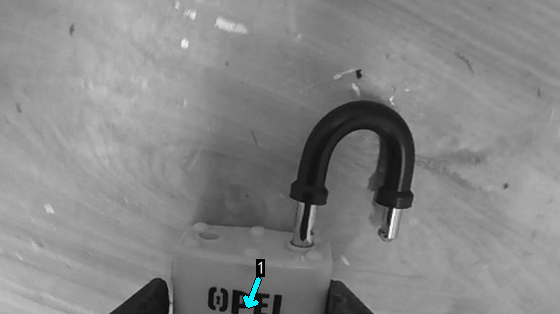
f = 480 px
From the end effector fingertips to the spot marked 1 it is 17mm.
